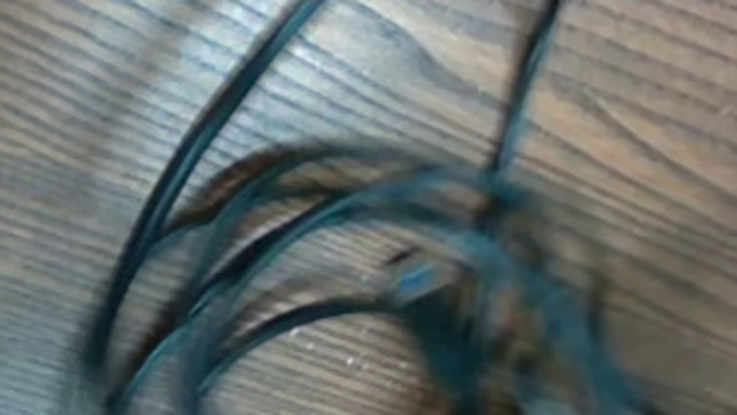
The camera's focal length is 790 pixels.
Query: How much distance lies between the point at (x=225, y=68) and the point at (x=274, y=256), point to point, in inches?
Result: 2 in
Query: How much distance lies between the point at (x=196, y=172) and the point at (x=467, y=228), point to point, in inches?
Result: 3 in
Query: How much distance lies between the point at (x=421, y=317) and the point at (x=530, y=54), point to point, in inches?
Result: 3 in
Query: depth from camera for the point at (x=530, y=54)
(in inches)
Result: 9 in
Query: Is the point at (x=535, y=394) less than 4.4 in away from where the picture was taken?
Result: no
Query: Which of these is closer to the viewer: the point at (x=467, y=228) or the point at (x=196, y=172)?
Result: the point at (x=196, y=172)
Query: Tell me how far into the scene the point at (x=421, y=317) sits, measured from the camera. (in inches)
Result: 9 in
